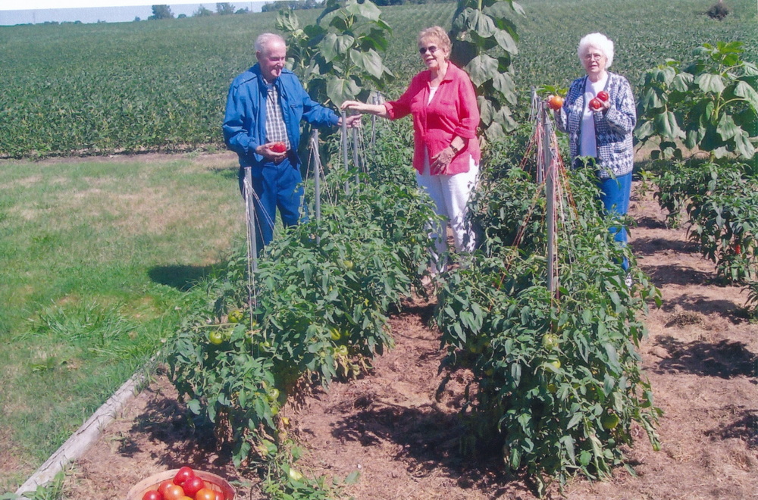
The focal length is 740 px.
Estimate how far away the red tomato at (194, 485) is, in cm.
293.4
